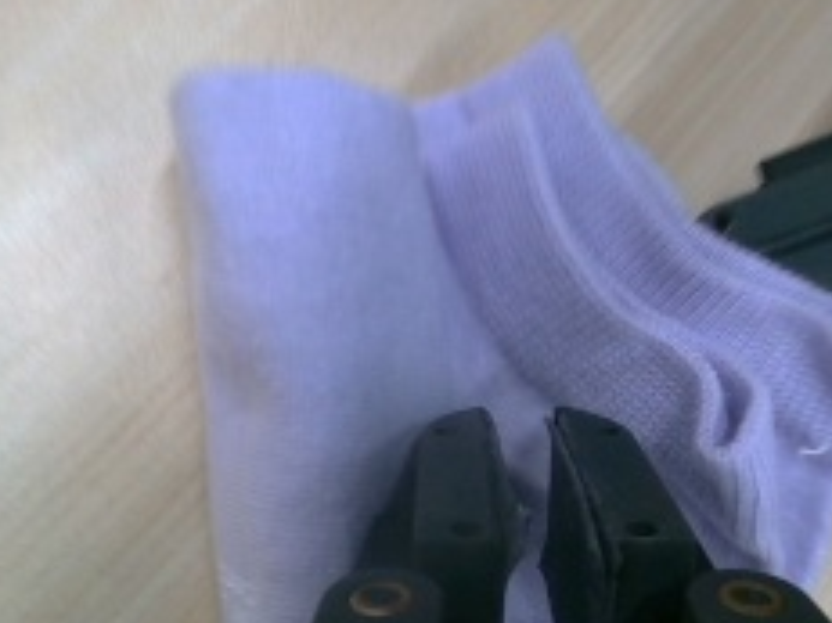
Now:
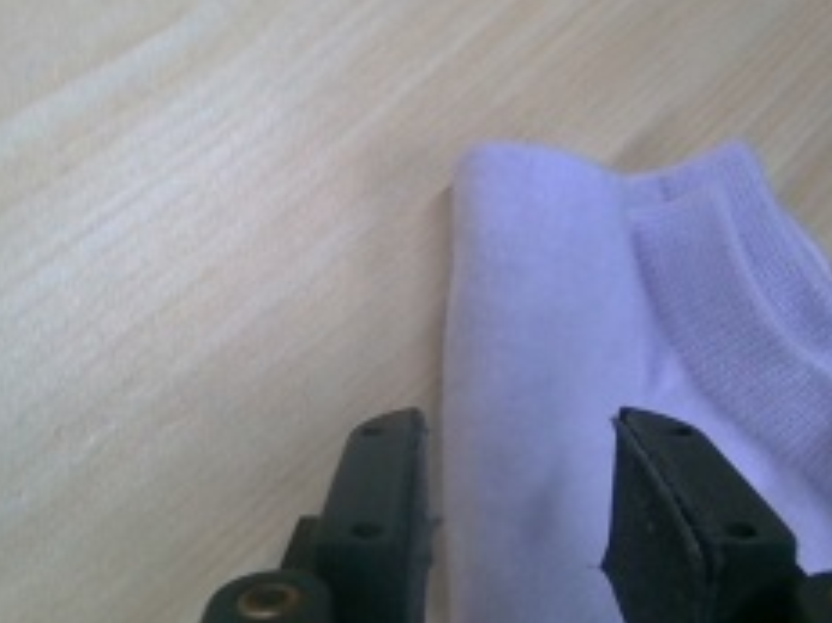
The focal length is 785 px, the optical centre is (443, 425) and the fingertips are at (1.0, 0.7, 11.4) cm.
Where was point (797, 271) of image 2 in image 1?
[638, 216]
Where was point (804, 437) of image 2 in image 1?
[651, 429]
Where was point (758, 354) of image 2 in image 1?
[584, 331]
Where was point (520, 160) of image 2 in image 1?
[252, 89]
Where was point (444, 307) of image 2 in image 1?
[188, 310]
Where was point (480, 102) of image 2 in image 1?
[207, 19]
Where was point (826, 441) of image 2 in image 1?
[676, 432]
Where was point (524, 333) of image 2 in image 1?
[289, 332]
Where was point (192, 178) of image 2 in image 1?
out of view
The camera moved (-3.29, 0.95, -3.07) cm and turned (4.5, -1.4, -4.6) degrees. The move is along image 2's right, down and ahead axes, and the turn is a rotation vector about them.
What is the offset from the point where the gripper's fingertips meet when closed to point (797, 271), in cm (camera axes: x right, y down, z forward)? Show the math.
Match in image 1: (638, 216)
Lens distortion: small
Without the rotation = (638, 216) rotated by (-4.5, 1.4, 4.6) degrees = (669, 296)
Shift in x = 669 - 797 = -128 px
Pixels from centre = 669 - 443 = 226 px
Depth = (focal length · move right - pixels from centre · move ahead) / shift = (785 · (-3.29) - 226 · (-3.07)) / (-128) = (-2582.65 - (-693.82)) / (-128) = -1888.83 / (-128) = 14.8 cm
Right of the camera = (x - centre x) · depth / focal length = (797 - 443) · 14.8 / 785 = 6.7 cm
Down from the camera = (y - centre y) · depth / focal length = (271 - 425) · 14.8 / 785 = -2.9 cm
From the fingertips = (right, down, depth) - fingertips = (6.7, -2.9, 14.8) - (1.0, 0.7, 11.4) = (5.7, -3.6, 3.4) cm
Would closing now pinch that exact spot? no
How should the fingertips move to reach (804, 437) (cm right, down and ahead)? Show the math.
Match in image 1: (651, 429)
Lens distortion: small
Without the rotation = (651, 429) rotated by (-4.5, 1.4, 4.6) degrees = (669, 509)
Shift in x = 669 - 804 = -135 px
Pixels from centre = 669 - 443 = 226 px
Depth = (focal length · move right - pixels from centre · move ahead) / shift = (785 · (-3.29) - 226 · (-3.07)) / (-135) = (-2582.65 - (-693.82)) / (-135) = -1888.83 / (-135) = 14.0 cm
Right of the camera = (x - centre x) · depth / focal length = (804 - 443) · 14.0 / 785 = 6.4 cm
Down from the camera = (y - centre y) · depth / focal length = (437 - 425) · 14.0 / 785 = 0.2 cm
From the fingertips = (right, down, depth) - fingertips = (6.4, 0.2, 14.0) - (1.0, 0.7, 11.4) = (5.4, -0.5, 2.6) cm
Would closing now pinch that exact spot? no
